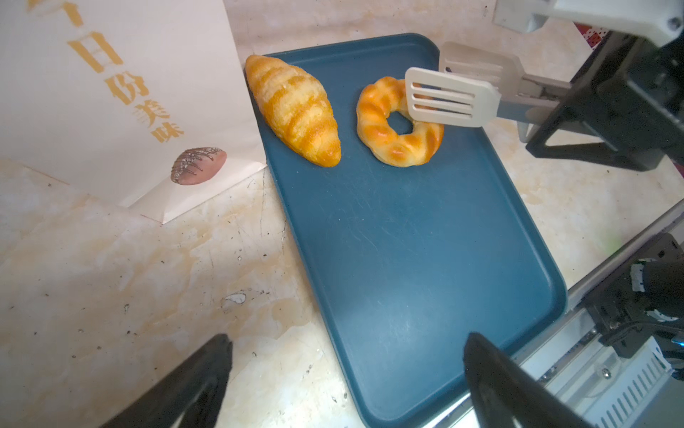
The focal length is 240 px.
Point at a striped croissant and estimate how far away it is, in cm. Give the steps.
Location: (292, 109)
Endpoints: (274, 57), (321, 166)
Span in the image = √((321 - 274)² + (166 - 57)²) = 119 px
True span ≈ 11.3 cm
Depth = focal length · true span / span in the image = 240 · 11.3 / 119 = 22.8 cm
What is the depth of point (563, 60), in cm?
41.6
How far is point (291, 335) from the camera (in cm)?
21.5
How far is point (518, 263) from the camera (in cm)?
28.1
